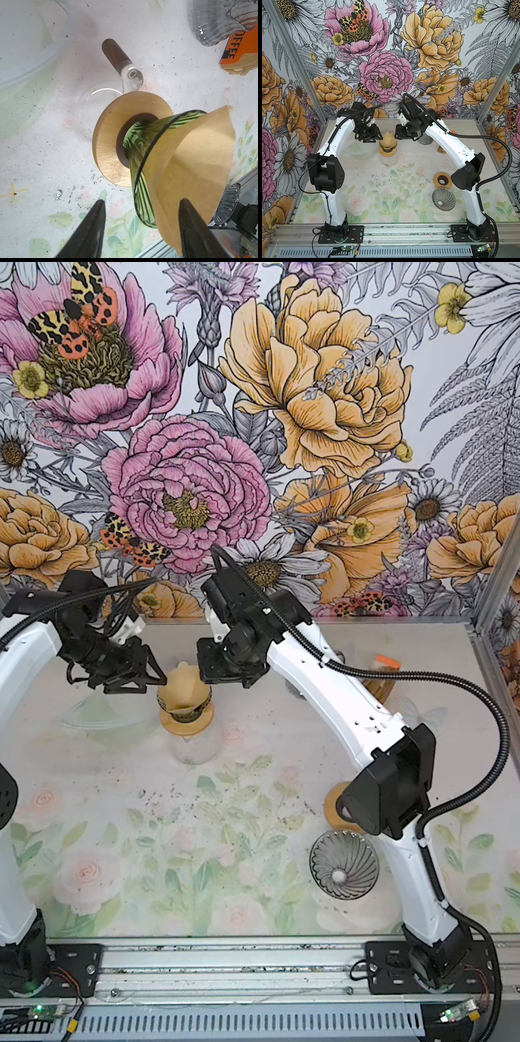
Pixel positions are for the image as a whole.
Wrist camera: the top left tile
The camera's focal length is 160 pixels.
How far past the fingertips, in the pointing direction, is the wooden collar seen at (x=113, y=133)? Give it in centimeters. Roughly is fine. About 7 cm
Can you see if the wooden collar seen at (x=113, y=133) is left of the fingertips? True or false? True
